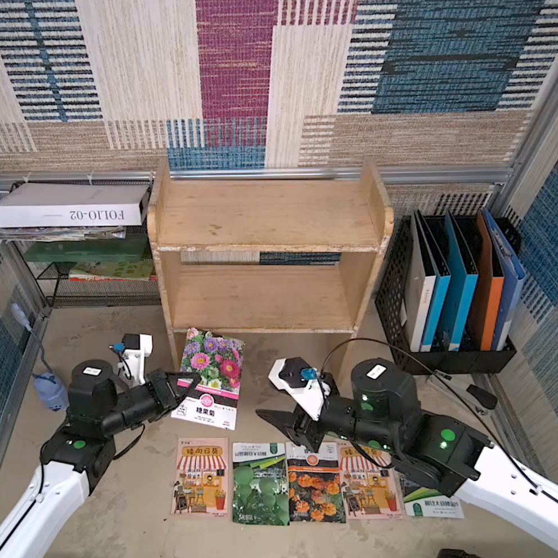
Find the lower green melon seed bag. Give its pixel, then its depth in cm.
(261, 497), 87.4 cm
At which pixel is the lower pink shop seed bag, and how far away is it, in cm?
(200, 485), 89.2 cm
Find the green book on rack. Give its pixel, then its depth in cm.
(91, 257), 95.3 cm
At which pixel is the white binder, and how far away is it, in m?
(420, 292), 0.873 m
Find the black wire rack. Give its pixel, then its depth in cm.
(112, 265), 103.9 cm
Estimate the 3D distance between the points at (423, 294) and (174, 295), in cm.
52.3
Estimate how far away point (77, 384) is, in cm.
57.9
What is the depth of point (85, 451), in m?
0.574
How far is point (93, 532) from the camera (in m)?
0.838
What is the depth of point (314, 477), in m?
0.900
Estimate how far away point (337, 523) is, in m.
0.844
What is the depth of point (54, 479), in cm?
53.3
